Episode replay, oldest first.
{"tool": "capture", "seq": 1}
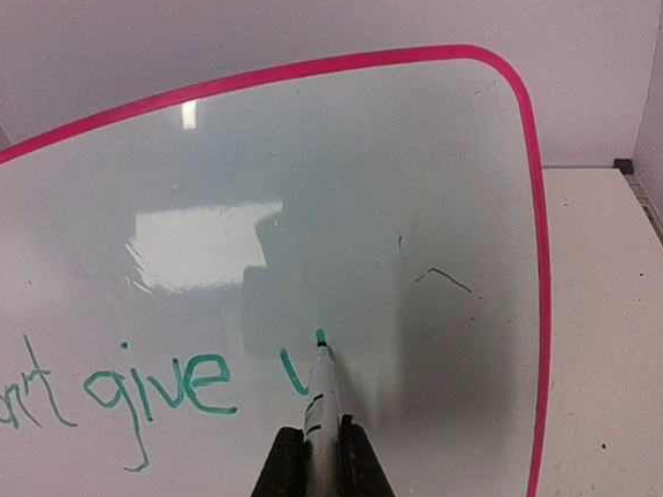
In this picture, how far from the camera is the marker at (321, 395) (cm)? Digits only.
10.7
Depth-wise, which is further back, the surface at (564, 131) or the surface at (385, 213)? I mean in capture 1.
surface at (564, 131)
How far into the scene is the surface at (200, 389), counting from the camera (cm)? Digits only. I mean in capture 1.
14.1
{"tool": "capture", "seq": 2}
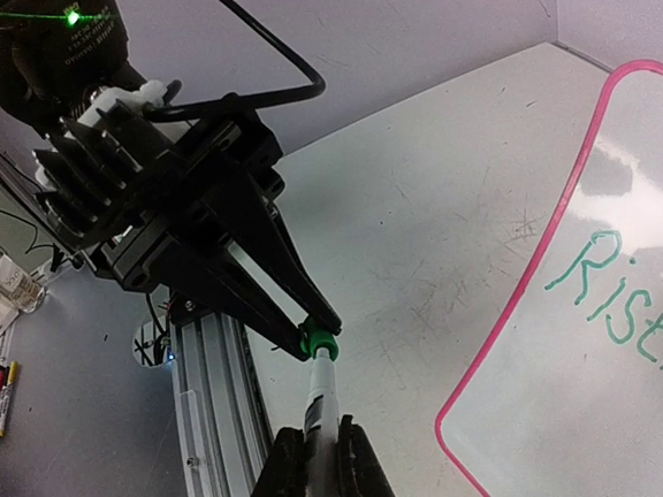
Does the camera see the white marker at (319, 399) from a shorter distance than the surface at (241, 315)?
yes
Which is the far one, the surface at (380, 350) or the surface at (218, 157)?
surface at (380, 350)
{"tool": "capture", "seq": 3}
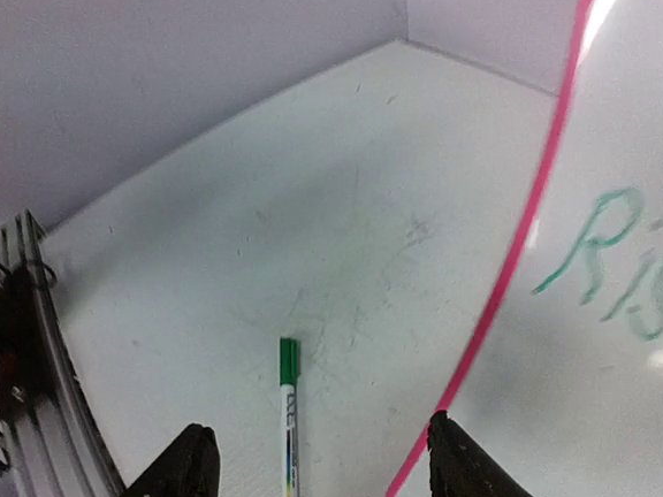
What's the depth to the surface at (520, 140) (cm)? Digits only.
45.5
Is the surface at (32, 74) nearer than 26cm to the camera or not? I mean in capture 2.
yes
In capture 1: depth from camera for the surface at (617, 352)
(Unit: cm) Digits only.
27.8
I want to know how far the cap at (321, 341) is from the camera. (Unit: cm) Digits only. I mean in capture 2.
15.4
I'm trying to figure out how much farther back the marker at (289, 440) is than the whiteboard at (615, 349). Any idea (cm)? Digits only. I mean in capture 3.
14.3
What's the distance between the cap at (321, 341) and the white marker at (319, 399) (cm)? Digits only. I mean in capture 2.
4.5
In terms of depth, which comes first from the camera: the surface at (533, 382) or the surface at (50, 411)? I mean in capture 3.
surface at (533, 382)
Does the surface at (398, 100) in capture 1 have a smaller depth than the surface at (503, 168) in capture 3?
yes
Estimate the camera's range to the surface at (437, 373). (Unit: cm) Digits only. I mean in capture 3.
28.2
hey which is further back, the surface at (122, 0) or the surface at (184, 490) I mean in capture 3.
surface at (122, 0)
